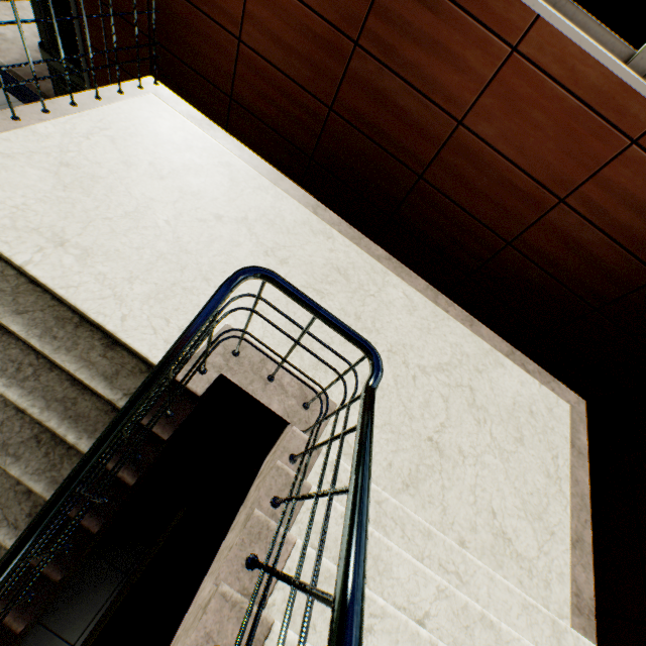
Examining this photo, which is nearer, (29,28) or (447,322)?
(447,322)

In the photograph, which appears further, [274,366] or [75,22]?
[75,22]

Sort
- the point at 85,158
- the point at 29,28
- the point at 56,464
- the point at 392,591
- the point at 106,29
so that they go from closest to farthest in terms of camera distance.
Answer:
the point at 392,591 < the point at 56,464 < the point at 85,158 < the point at 106,29 < the point at 29,28

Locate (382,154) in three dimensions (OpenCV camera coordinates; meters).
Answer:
(0.54, -1.53, 2.93)

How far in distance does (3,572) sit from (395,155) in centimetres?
351

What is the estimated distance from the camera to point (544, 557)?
249 cm

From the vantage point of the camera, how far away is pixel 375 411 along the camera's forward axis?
2.55m

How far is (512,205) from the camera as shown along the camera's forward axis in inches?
107

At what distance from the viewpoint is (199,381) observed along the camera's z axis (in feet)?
7.06

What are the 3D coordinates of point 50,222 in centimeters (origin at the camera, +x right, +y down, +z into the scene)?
(-193, -71, 229)

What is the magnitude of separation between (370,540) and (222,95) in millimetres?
4012

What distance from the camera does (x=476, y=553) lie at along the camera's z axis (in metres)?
2.30

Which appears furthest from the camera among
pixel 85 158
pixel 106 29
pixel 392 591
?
pixel 106 29

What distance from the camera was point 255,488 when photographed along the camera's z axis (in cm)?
181

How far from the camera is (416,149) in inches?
109

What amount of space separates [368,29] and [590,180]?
1976mm

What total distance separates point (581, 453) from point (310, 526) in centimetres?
345

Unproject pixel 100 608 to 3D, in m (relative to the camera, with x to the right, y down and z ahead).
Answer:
(-1.85, 2.36, 2.68)

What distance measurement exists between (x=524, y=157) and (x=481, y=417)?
2175 mm

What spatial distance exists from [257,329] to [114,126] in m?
2.37

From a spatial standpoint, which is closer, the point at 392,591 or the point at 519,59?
the point at 392,591

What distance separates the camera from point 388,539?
195 centimetres

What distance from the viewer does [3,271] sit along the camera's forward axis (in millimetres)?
2184
